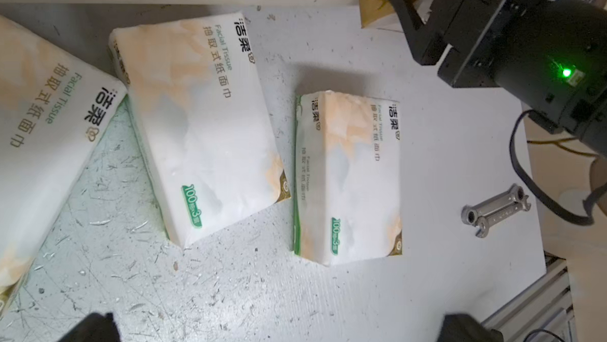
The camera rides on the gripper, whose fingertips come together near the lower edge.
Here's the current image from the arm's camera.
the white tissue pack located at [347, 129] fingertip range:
20 cm
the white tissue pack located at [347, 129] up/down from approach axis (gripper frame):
down: 3 cm
